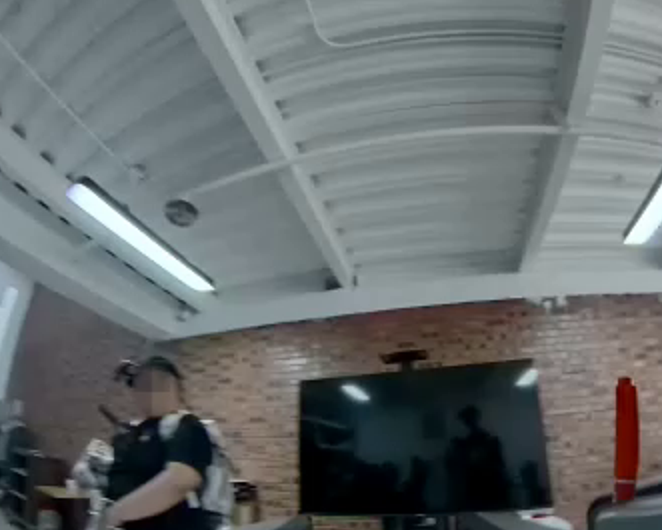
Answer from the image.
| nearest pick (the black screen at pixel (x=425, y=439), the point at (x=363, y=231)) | The black screen at pixel (x=425, y=439). |
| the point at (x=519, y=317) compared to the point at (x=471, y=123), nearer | The point at (x=471, y=123). |
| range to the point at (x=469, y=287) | 2.97m. |
